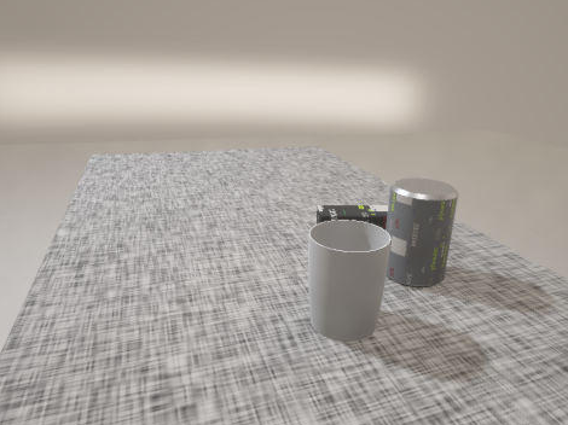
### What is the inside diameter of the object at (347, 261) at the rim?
~7.1 cm.

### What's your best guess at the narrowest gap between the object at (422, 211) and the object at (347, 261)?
~6.2 cm.

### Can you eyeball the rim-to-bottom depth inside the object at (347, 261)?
~8.4 cm.

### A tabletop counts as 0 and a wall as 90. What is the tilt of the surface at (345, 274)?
~89 degrees.

